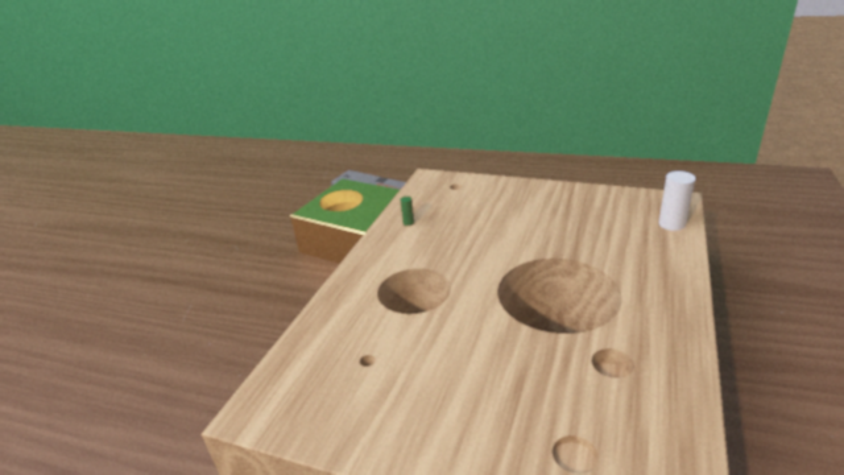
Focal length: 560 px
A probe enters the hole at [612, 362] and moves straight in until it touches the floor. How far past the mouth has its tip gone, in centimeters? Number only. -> 0.8
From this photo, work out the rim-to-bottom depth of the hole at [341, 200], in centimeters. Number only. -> 0.9
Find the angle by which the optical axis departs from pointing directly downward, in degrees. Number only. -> 58
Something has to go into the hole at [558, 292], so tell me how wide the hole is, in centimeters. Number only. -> 5.1
